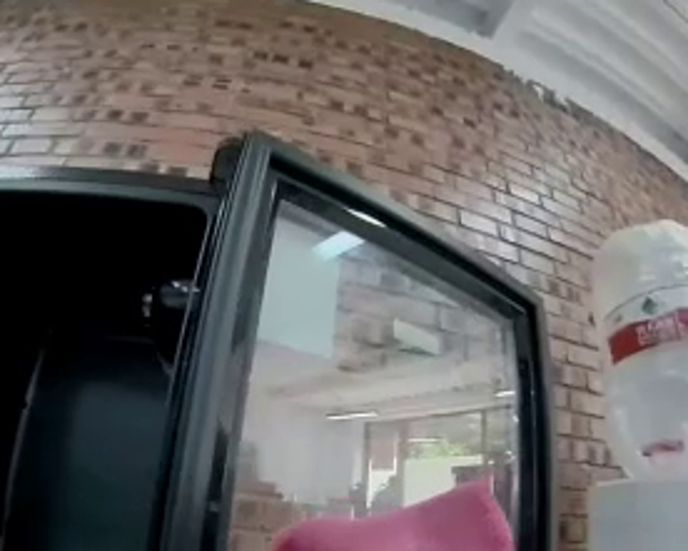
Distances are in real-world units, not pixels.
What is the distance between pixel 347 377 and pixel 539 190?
111.8 centimetres

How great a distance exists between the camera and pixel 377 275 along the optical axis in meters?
0.348

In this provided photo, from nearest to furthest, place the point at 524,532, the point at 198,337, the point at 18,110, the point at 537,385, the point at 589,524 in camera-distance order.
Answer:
the point at 198,337
the point at 524,532
the point at 537,385
the point at 589,524
the point at 18,110

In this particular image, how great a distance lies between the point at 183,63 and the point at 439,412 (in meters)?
1.168

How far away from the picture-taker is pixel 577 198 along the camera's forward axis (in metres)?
1.220

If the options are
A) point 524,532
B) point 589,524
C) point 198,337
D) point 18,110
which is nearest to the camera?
point 198,337

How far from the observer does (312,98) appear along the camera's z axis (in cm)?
107.1

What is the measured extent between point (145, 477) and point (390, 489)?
0.391 meters

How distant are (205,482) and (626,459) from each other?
703mm

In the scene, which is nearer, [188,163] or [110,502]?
[110,502]

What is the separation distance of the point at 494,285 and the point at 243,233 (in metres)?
0.286

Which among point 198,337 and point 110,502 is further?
point 110,502

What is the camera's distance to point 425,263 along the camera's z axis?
37.6 cm

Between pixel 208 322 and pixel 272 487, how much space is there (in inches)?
4.53

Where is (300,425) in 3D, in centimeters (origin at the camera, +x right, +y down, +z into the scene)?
(-3.0, 10.3, 24.6)

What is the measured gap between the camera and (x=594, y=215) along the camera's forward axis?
1.209 m

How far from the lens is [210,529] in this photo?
0.153m

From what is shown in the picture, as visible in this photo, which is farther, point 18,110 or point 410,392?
point 18,110

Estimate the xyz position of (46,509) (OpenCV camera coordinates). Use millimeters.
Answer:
(-438, 309, 374)

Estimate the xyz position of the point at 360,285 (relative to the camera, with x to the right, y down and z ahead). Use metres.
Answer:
(0.014, 0.008, 0.333)

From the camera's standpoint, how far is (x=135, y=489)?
0.430 meters

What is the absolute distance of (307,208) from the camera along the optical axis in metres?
0.319

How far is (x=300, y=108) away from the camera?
103.3 centimetres
